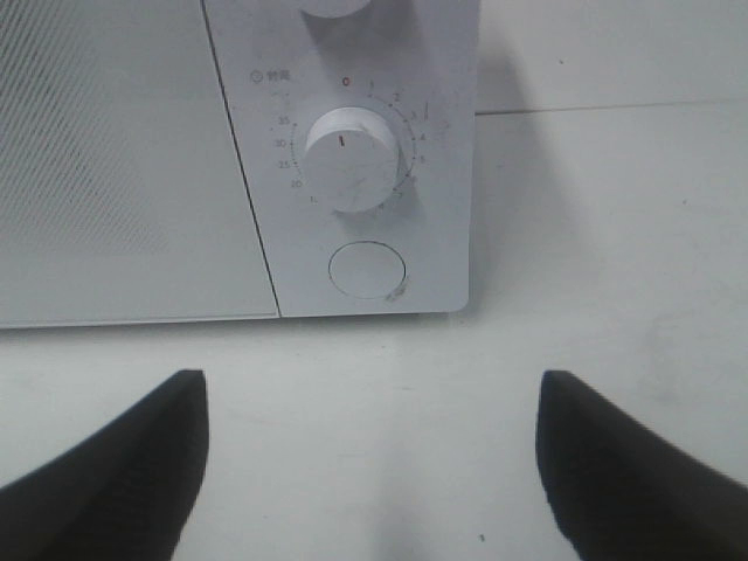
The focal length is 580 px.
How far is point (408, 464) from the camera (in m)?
0.240
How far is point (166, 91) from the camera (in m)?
0.220
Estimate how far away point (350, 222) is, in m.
0.252
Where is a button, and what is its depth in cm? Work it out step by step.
Position in the image: (366, 270)
Opposite edges: (329, 269), (404, 269)
Span in the image = 404 - 329 = 75 px
Actual span ≈ 3.5 cm
Depth = focal length × actual span / span in the image = 580 × 3.5 / 75 = 27.1 cm
